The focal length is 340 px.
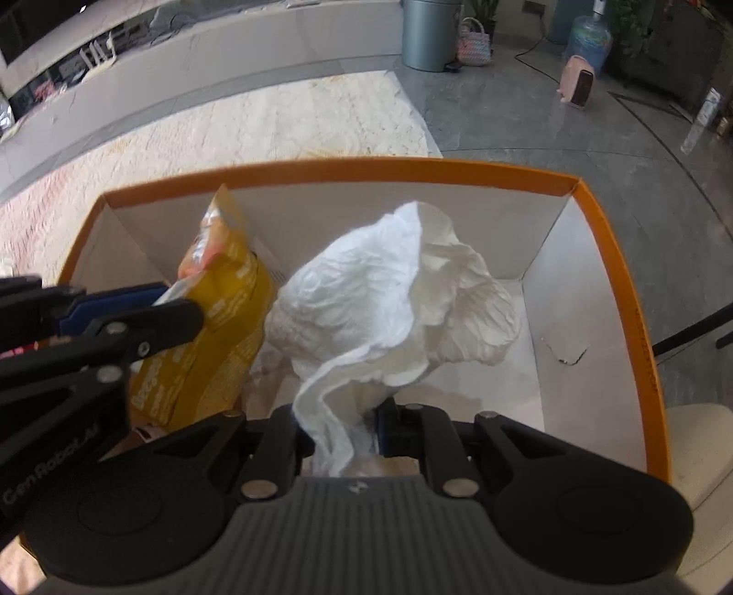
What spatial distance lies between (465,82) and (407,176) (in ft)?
4.964

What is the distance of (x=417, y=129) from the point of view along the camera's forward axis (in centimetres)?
36.0

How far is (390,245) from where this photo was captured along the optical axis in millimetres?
92

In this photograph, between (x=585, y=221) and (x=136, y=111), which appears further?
(x=136, y=111)

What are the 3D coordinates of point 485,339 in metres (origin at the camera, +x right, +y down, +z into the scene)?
(0.038, 0.008, 0.102)

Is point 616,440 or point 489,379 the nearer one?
point 616,440

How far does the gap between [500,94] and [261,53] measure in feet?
3.627

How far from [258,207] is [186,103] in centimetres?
161.2

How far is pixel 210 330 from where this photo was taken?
14.6 cm

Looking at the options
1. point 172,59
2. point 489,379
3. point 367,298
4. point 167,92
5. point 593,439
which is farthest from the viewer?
point 167,92

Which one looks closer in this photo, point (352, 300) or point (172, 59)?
point (352, 300)

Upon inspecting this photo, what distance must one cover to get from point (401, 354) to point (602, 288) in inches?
5.37

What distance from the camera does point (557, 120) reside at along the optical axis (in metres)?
1.130

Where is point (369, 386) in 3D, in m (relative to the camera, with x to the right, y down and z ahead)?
(0.002, 0.019, 0.086)

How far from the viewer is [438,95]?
3.870ft

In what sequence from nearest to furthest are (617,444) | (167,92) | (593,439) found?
1. (617,444)
2. (593,439)
3. (167,92)

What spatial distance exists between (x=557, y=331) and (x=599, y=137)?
1.489 meters

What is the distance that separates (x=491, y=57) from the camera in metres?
1.296

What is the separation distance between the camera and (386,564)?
0.143 feet

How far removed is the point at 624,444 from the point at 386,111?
41.9 centimetres

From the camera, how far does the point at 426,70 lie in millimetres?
1291

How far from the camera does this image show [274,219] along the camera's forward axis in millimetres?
191

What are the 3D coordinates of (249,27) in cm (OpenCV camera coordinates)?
(-50.8, -128.0, 108.7)
